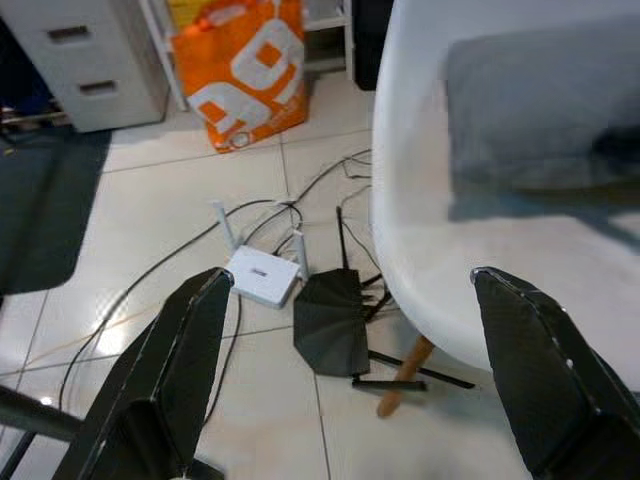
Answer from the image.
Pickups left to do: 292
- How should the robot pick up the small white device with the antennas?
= Grip it gently by its flat body, avoiding the antennas and taking care not to tug any cables.
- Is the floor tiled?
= Yes, with pale tiles.
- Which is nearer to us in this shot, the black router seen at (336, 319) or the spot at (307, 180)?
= black router seen at (336, 319)
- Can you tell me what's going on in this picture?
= A gripper looks down at a tiled floor where two devices with antennas lie among loose cables, with a white chair on the right and an orange bag near a cabinet behind.
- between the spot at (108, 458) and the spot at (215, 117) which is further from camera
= spot at (215, 117)
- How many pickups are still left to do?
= There are 292 pickups left to do.
